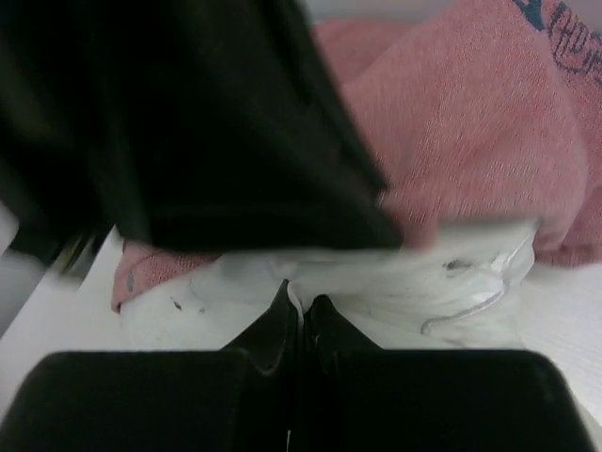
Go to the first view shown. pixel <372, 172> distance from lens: 11.1 centimeters
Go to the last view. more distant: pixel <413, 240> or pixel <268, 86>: pixel <413, 240>
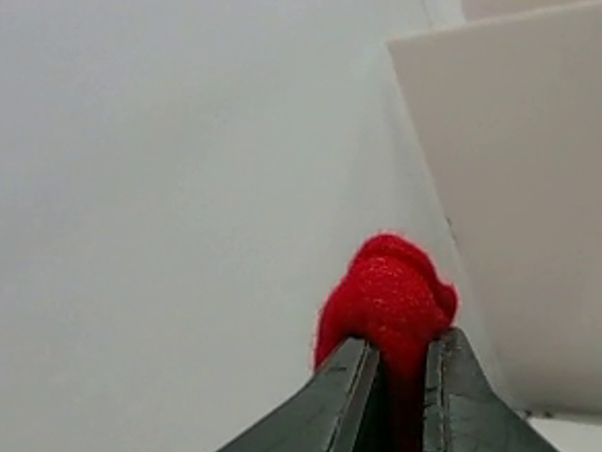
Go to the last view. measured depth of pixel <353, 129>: 92.3 centimeters
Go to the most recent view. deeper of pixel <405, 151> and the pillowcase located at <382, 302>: pixel <405, 151>
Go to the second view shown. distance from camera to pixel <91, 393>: 64.2 centimeters
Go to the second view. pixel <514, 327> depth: 109.8 centimeters
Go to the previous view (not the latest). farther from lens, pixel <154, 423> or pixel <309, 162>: pixel <309, 162>
